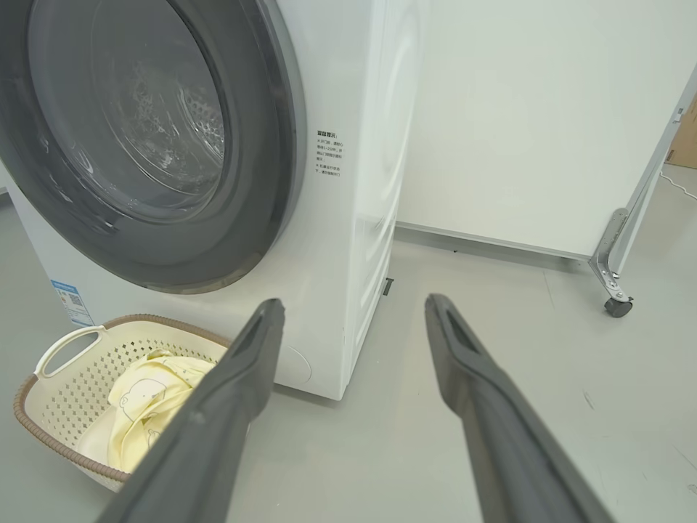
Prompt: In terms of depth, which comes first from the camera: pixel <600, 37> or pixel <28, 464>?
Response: pixel <28, 464>

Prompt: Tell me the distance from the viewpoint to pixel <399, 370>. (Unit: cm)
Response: 71.2

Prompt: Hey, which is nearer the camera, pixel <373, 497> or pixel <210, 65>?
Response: pixel <210, 65>

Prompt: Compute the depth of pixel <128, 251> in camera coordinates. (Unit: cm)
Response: 51.1

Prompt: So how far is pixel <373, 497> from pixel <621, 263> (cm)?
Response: 97.1

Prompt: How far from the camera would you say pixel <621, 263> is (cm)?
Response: 102.6

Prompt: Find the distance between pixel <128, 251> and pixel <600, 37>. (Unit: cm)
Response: 101.9

